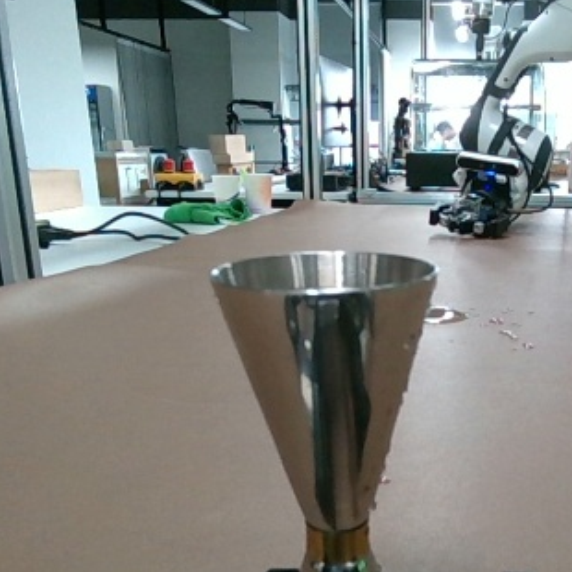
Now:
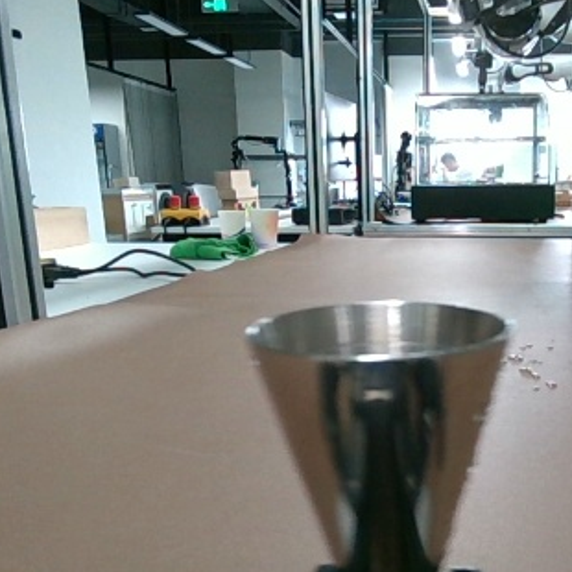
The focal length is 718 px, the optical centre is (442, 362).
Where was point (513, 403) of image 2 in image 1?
[489, 362]
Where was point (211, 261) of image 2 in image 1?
[204, 225]
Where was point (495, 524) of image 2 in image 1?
[462, 469]
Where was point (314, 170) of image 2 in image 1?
[308, 136]
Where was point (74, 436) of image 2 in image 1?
[71, 387]
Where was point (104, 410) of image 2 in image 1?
[99, 364]
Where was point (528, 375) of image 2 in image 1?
[507, 337]
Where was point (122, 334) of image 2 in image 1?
[116, 294]
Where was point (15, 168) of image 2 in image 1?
[10, 129]
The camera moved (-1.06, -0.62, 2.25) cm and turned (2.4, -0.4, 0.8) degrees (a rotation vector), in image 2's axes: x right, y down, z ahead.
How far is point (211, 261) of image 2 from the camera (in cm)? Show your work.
Match in image 1: (204, 225)
Lens distortion: small
With the camera's turn undone = (204, 225) rotated by (-2.4, 0.4, -0.8) degrees = (210, 259)
Shift in y = 259 - 261 = -2 px, too small to triangulate
Estimated depth: about 143.2 cm
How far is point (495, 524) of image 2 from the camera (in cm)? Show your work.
Match in image 1: (462, 469)
Lens distortion: small
With the camera's turn undone = (462, 469) rotated by (-2.4, 0.4, -0.8) degrees = (469, 500)
Shift in x = 469 - 495 = -26 px
Pixels from centre = 469 - 442 = 27 px
Depth = (focal length * move right - pixels from centre * move ahead) / shift = (718 * (-1.06) - 27 * 2.25) / (-26) = (-761.08 - 60.75) / (-26) = -821.83 / (-26) = 31.6 cm
